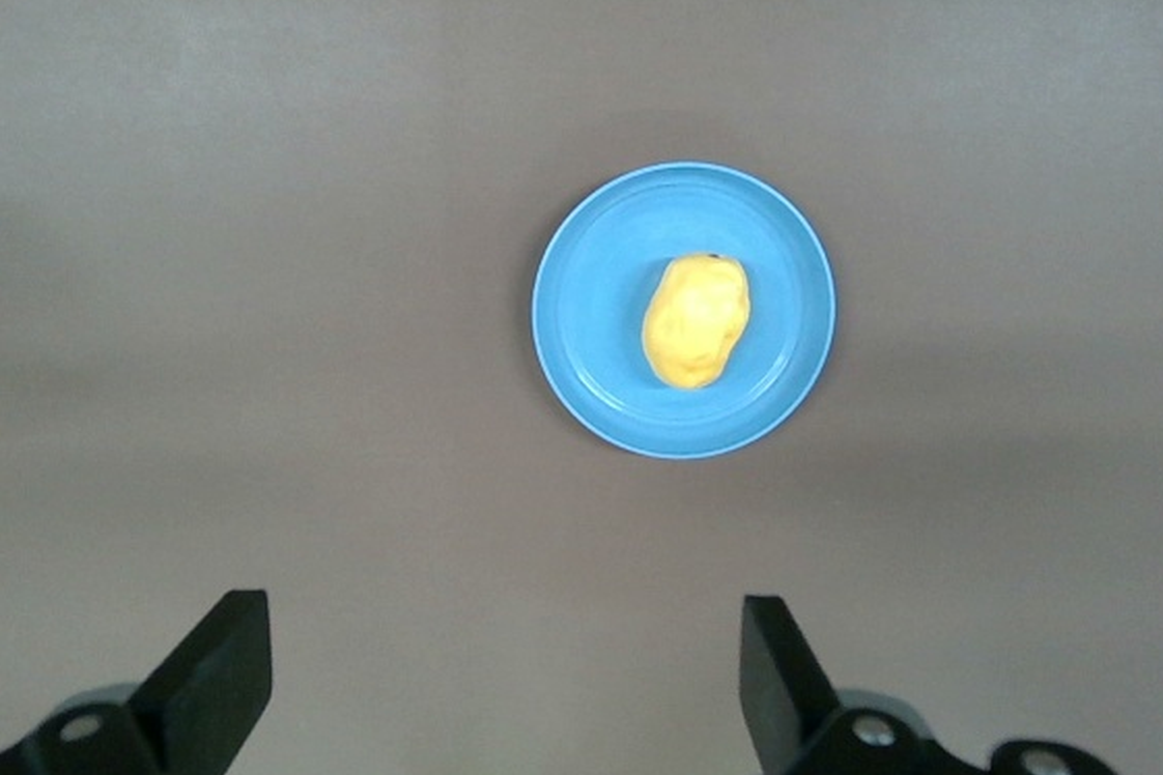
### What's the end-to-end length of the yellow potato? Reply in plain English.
close to 3.5 inches

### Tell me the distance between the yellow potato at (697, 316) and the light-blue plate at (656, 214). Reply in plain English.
About 3.1 inches.

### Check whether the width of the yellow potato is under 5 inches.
yes

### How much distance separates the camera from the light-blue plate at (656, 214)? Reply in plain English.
I'd say 20.9 inches.

